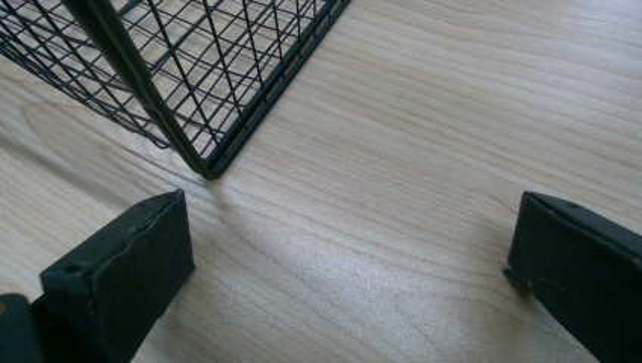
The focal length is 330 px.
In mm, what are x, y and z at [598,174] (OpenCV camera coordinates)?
(94, -2, 110)

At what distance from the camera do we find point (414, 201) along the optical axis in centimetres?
10.8

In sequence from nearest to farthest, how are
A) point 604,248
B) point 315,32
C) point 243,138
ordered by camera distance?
point 604,248 → point 243,138 → point 315,32

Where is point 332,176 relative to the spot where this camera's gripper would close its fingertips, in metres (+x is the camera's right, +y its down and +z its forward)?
(-0.005, -0.008, 0.001)

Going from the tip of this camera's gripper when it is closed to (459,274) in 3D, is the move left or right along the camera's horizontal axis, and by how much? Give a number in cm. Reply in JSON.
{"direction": "right", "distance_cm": 3.3}

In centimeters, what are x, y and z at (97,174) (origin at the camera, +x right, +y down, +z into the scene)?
(-7.9, -0.2, 11.6)

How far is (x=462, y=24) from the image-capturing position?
0.145 metres

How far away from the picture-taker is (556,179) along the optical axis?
0.362 ft

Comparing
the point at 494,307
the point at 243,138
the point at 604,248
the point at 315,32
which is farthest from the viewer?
the point at 315,32

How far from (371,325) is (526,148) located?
82 millimetres

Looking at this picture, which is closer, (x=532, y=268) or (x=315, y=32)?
(x=532, y=268)

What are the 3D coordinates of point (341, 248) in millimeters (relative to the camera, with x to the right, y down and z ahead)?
(7, 21, 102)

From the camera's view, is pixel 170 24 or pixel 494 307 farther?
pixel 170 24

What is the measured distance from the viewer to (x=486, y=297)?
9.4 cm

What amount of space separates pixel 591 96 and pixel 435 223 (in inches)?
3.30

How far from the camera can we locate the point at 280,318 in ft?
0.306

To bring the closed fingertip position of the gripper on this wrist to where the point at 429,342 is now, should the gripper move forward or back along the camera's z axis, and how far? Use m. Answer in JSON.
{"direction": "back", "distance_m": 0.023}

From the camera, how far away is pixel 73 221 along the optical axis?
0.109 meters

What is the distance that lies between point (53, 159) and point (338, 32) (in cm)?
12.3

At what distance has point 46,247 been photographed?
0.345 feet

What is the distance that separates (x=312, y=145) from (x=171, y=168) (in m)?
0.051

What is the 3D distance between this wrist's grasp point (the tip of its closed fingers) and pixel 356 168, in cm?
1.2

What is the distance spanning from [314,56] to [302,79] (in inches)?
0.53

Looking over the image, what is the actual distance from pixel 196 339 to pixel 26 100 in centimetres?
12.2

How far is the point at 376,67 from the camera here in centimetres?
13.5

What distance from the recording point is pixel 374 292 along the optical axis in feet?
0.315

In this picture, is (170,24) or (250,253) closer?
(250,253)
